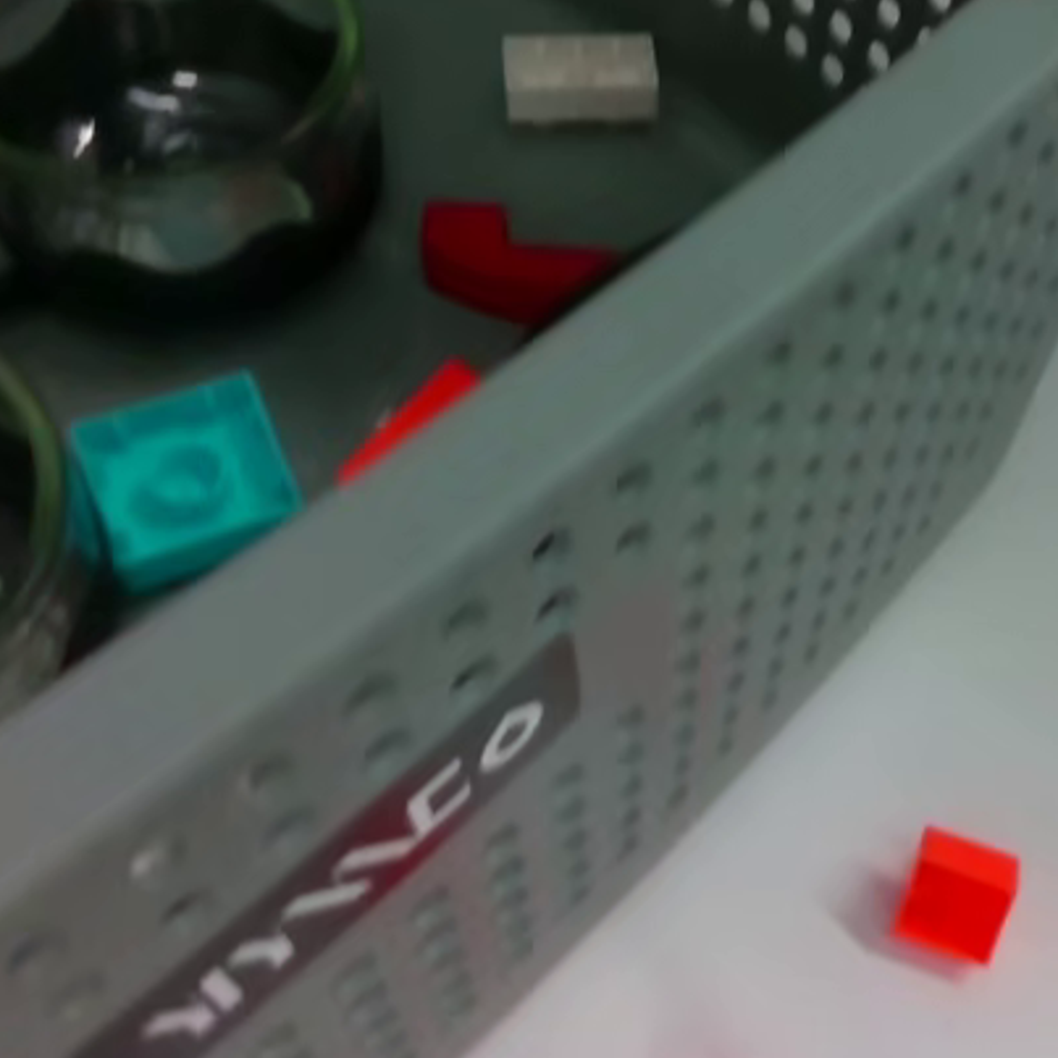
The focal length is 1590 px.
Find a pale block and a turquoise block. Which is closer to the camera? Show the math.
Pale block: at (584, 77), depth ≈ 33.6 cm
Turquoise block: at (185, 479), depth ≈ 27.5 cm
Depths: 27.5 < 33.6
Answer: turquoise block
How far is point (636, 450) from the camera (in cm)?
14.0
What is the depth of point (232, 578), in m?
0.106
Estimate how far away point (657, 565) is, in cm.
16.3
